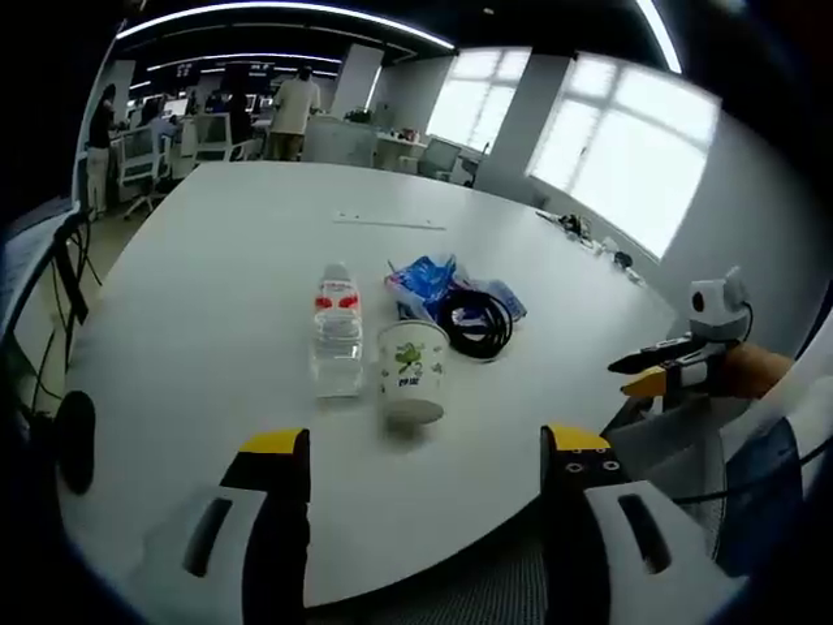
Query: For the paper cup at pixel 411,345 to reach the location of the bottle at pixel 336,322, what distances along the camera's left/right, up/down and forward/back are needed? Report lengths in centimetres. Use signs: + is left and down and forward.
Result: [7.1, -2.1, 0.2]
Query: Would the paper cup at pixel 411,345 be too wide for fingers opened to 10 centimetres? Reply YES or NO.
Result: NO.
